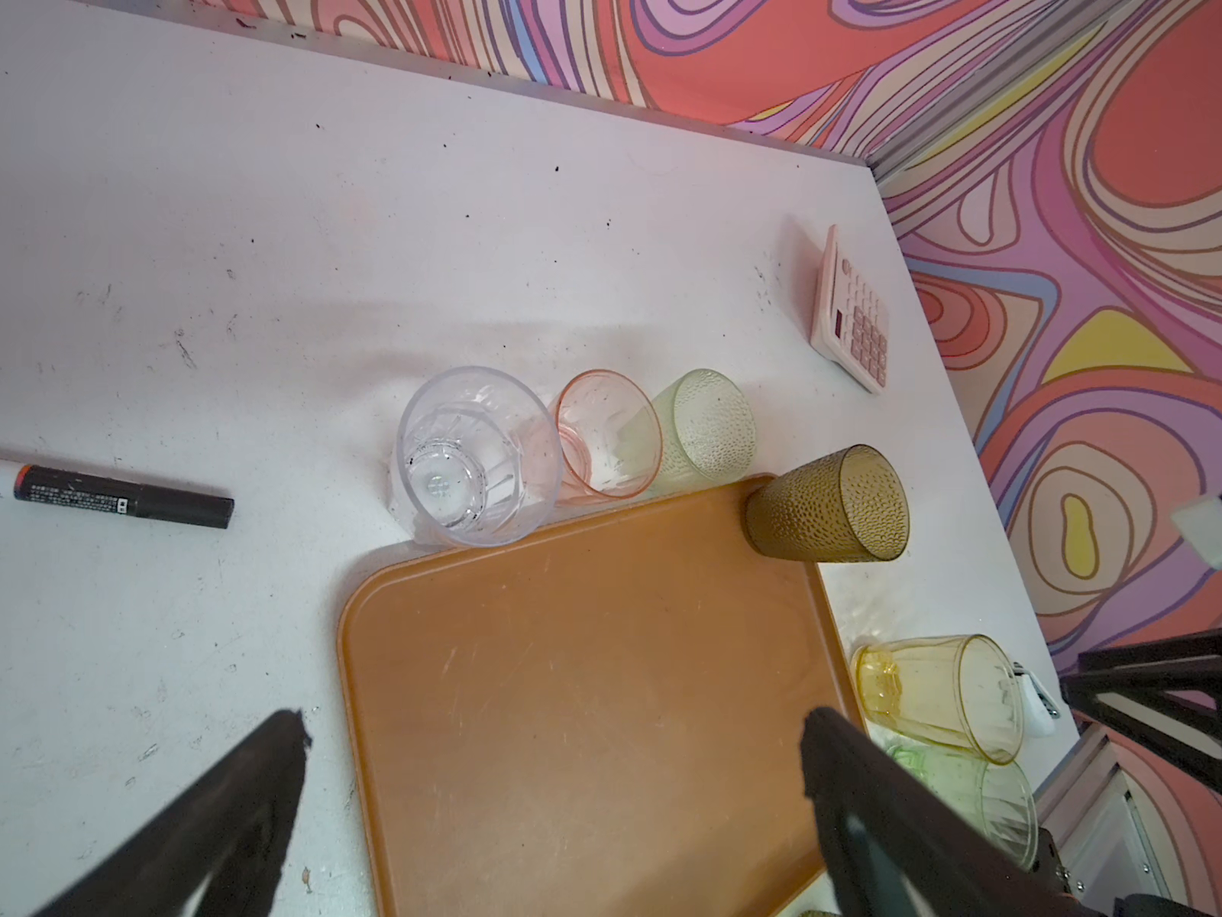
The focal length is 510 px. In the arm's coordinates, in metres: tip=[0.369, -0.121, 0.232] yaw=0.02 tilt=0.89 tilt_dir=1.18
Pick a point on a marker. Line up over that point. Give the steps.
Marker: at (22, 480)
Going straight down, the gripper lands at: (368, 679)
Error right in the image ≈ -0.155 m
Error up in the image ≈ 0.081 m
Image right, in the arm's axes = (cos(yaw), sin(yaw)) = (cos(0.02), sin(0.02)) = (1.000, 0.020)
Image up, in the arm's axes = (-sin(yaw), cos(yaw)) = (-0.020, 1.000)
Move = error right × image right + error up × image up = -0.155 × (1.000, 0.020) + 0.081 × (-0.020, 1.000) = (-0.157, 0.078) m
New position = tip + move = (0.369, -0.121) + (-0.157, 0.078) = (0.212, -0.043) m
Distance to move = √((-0.157)² + 0.078²) = 0.175 m
Lined up before the move (within 0.02 m)? 0.175 ≥ 0.02, so no
